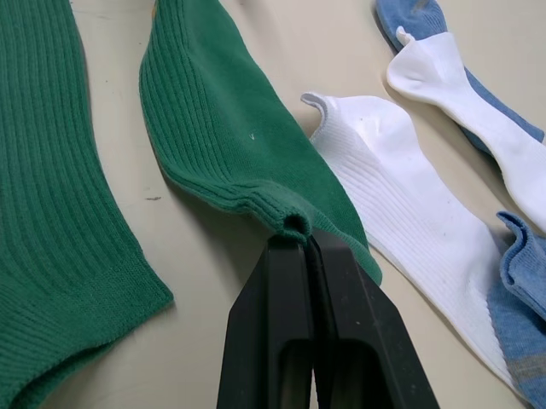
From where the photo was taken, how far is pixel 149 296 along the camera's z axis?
11.1cm

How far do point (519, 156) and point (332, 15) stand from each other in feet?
0.552

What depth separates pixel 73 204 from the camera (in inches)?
4.42

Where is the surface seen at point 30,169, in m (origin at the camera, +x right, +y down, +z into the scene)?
(-0.082, -0.012, 0.111)

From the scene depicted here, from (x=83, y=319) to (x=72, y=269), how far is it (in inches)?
0.67

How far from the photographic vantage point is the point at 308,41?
21.4 centimetres

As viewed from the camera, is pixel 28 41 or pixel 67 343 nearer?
pixel 67 343

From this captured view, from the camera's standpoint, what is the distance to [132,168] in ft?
0.433

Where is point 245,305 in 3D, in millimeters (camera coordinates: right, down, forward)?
(-6, 21, 68)

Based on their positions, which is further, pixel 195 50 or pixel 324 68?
pixel 324 68

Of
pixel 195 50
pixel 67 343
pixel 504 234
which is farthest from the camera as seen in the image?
pixel 504 234

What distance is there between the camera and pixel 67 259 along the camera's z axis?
0.106 metres

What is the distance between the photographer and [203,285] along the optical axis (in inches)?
4.87

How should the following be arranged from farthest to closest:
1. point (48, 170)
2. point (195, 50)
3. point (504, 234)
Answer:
point (504, 234), point (195, 50), point (48, 170)

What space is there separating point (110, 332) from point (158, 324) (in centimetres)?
1.6

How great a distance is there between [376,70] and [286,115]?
0.107 meters

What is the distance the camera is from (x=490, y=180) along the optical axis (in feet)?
0.770

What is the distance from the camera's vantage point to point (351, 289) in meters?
0.066

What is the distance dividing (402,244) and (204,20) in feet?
0.521

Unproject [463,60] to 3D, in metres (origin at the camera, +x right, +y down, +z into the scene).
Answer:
(0.173, -0.131, 0.298)

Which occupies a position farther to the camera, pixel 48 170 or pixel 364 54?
pixel 364 54

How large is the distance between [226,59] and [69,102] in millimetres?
79

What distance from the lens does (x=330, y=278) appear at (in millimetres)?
68
